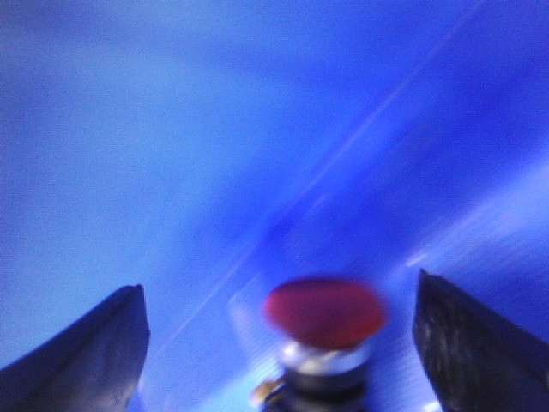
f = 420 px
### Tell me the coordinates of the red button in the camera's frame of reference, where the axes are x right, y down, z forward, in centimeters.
(1.6, 3.6, 12.9)

